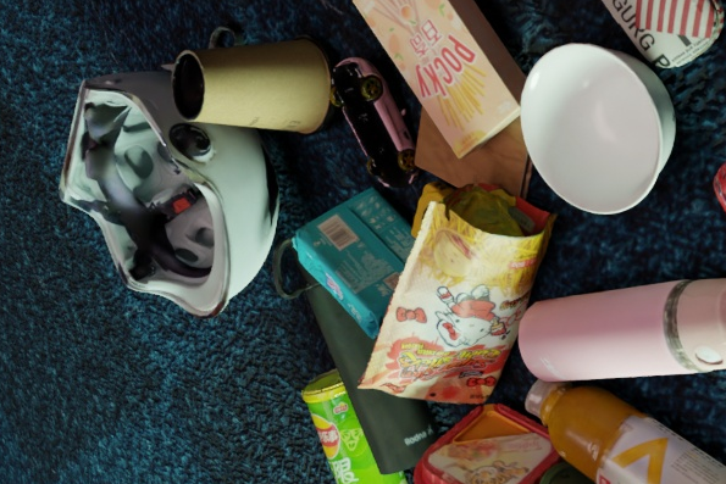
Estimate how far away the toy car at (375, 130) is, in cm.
97.2
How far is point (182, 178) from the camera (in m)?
1.050
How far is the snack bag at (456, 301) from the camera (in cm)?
91.6
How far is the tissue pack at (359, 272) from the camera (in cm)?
98.7
